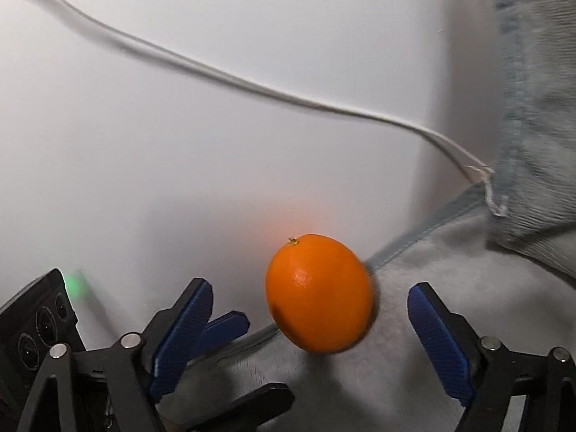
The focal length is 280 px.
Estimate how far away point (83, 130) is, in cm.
13.1
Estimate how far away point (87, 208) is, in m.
0.156
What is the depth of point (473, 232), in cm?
15.3
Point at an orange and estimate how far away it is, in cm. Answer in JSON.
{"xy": [319, 292], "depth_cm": 15.5}
